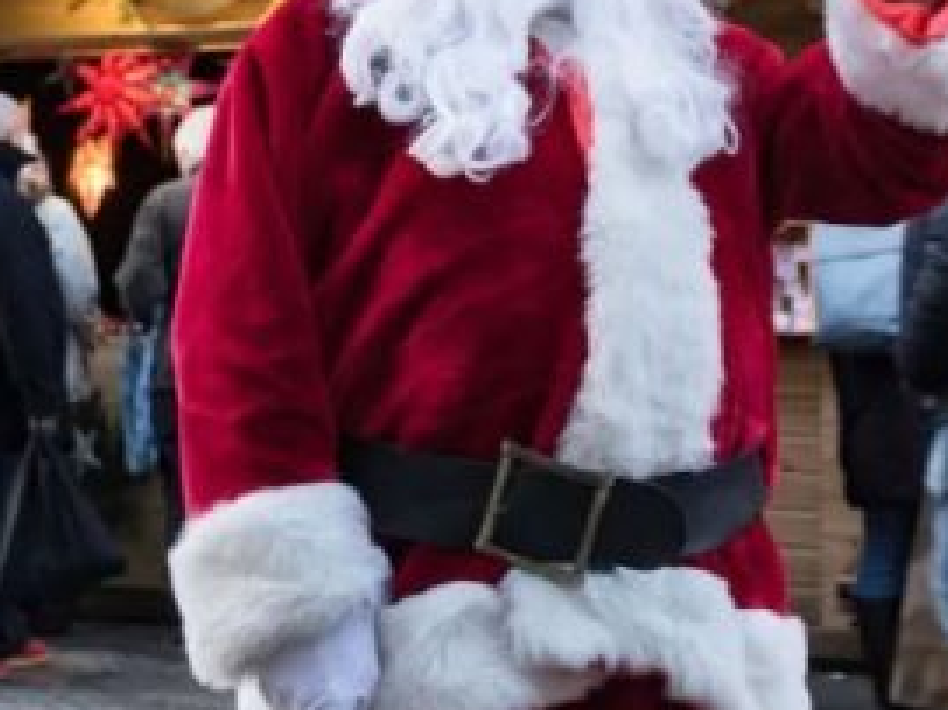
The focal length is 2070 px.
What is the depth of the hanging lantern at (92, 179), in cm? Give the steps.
Opposite edges: (89, 137), (91, 221)
Real size ≈ 36.2 cm
Apparent size = √((91 − 89)² + (221 − 137)²) = 84 px
Depth = focal length × real size / apparent size = 2070 × 36.2 / 84 = 892.1 cm
